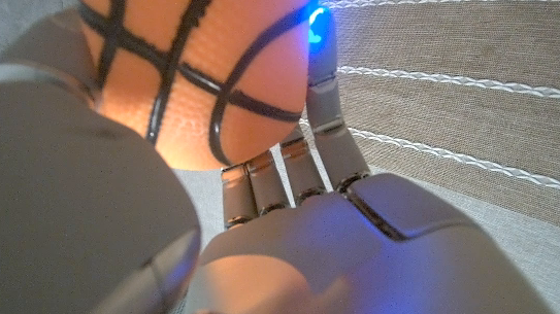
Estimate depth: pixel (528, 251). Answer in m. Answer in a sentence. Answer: The scene depth at pixel (528, 251) is 0.356 meters.
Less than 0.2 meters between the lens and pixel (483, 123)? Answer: No
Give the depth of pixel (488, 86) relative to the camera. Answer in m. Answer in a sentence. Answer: The camera sees pixel (488, 86) at a depth of 0.345 meters.
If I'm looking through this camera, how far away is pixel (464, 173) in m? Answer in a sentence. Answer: From the lens, pixel (464, 173) is about 0.376 meters away.
